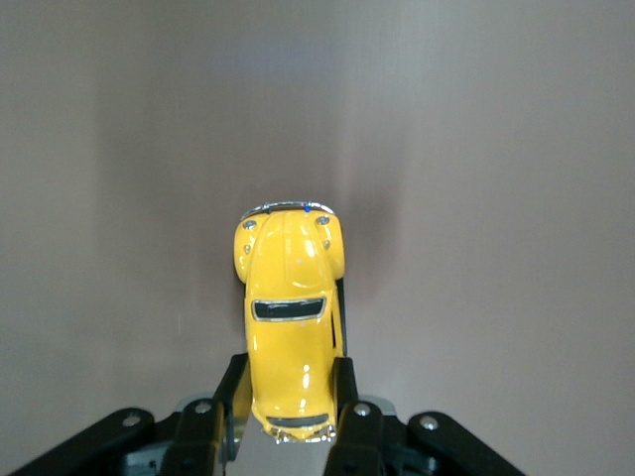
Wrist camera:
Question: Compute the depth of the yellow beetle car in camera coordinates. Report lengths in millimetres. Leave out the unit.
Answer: 143

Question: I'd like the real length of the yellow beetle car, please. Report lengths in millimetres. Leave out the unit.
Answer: 96

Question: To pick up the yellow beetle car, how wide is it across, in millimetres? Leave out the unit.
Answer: 38

